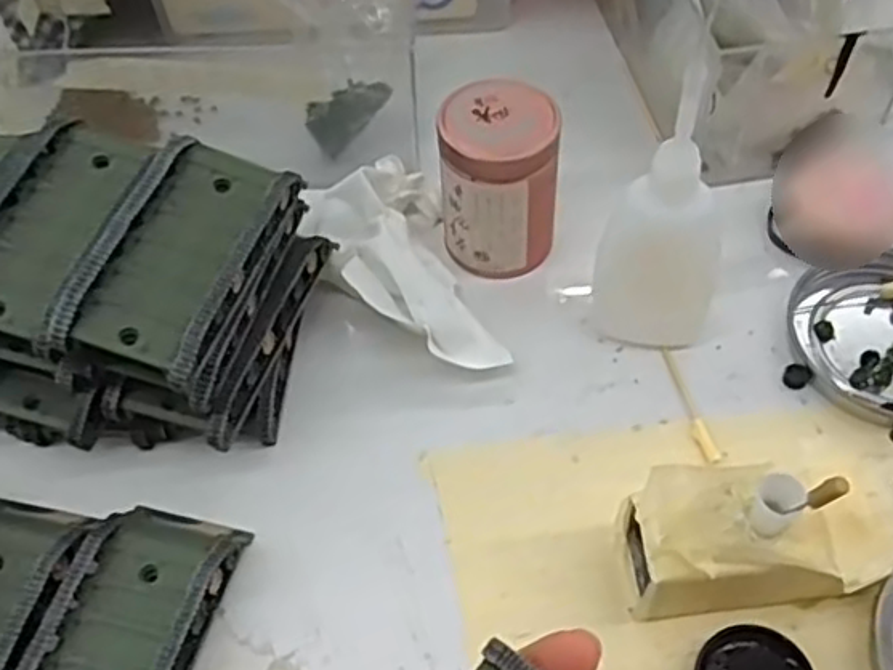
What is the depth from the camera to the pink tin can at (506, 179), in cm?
35.4
